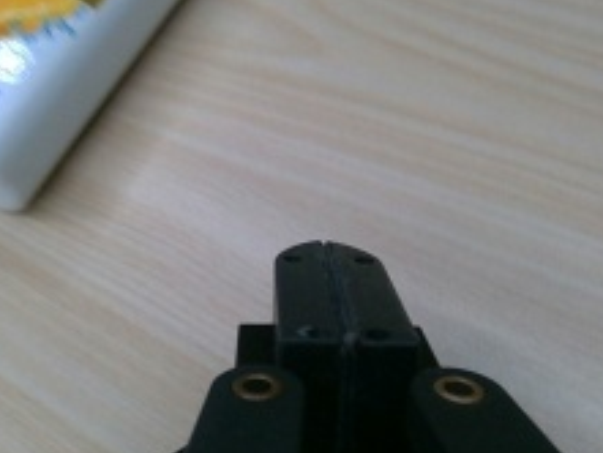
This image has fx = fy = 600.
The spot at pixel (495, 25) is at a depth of 0.191 meters.
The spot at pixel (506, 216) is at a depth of 0.156 meters.
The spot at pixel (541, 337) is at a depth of 0.139 meters.
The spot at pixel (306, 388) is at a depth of 0.075 meters.
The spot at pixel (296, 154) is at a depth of 0.170 meters.
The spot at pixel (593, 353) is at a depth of 0.136 meters.
